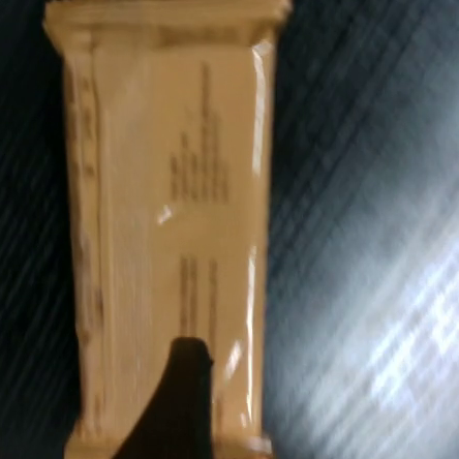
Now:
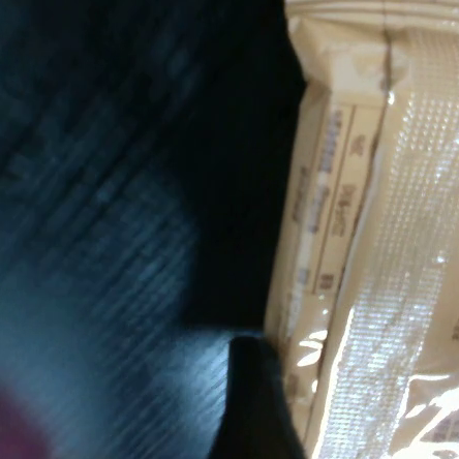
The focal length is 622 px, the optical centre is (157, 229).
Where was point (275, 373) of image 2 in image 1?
on the gripper
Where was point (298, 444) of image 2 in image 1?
on the gripper
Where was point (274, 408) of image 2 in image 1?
on the gripper
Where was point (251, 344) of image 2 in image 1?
on the gripper
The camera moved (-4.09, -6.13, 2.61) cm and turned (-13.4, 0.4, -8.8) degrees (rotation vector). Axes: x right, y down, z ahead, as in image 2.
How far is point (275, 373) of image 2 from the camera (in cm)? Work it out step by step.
In image 1: it moves with the camera, so can't triangulate
Estimated depth ≈ 9.7 cm
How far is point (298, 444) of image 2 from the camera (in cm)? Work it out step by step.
In image 1: it moves with the camera, so can't triangulate
Estimated depth ≈ 7.8 cm
